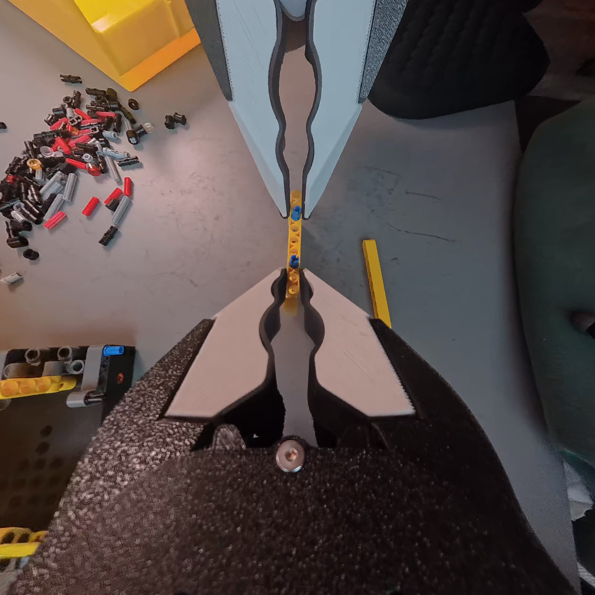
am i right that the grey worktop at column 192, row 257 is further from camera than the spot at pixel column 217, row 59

Yes

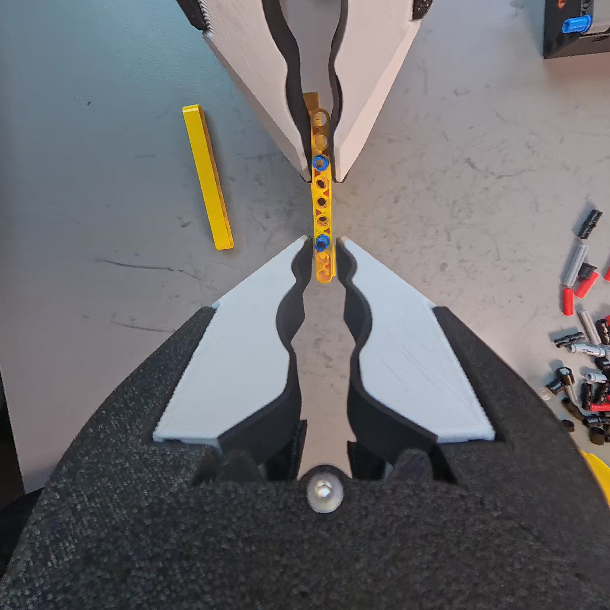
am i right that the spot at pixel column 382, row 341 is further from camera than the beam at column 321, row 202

No

